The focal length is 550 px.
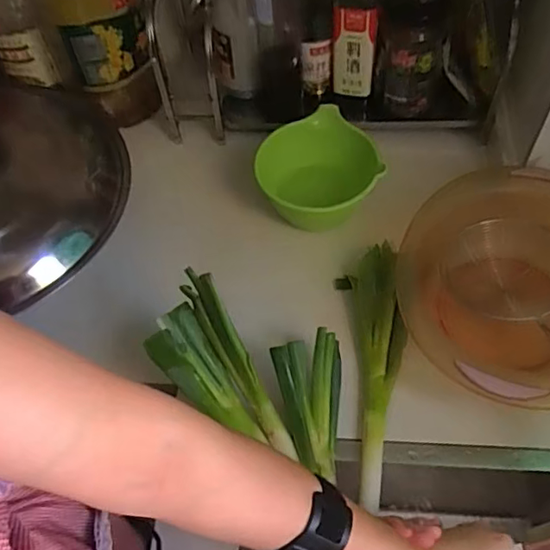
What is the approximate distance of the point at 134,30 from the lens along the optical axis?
0.78 meters

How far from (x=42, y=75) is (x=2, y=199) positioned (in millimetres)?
222

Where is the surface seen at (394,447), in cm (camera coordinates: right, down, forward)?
(13.1, 19.0, 58.6)

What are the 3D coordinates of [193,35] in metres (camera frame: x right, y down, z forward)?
(-0.121, -0.354, 0.856)

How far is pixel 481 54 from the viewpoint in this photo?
2.427 ft

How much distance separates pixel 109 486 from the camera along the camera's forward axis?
308mm

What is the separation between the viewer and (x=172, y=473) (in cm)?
33.2

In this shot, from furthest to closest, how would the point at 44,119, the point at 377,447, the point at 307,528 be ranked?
the point at 44,119 > the point at 377,447 > the point at 307,528

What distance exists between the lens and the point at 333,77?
801 millimetres

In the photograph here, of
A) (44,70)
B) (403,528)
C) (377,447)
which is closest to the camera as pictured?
(403,528)

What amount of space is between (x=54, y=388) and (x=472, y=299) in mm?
521

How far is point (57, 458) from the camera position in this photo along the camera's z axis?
0.27 metres

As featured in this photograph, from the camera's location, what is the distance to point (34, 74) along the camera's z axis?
0.85 metres

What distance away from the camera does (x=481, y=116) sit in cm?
80.3

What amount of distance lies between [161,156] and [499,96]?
1.623 ft

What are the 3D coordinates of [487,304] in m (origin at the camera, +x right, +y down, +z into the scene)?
(0.255, 0.037, 0.654)

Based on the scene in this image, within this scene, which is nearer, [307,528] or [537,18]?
[307,528]

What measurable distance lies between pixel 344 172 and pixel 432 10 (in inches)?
8.66

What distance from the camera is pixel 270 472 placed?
1.181 ft

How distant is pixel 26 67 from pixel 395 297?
0.64 meters

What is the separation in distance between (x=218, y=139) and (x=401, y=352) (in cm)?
43.9

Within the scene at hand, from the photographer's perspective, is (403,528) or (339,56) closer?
(403,528)

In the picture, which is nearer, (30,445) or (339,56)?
(30,445)
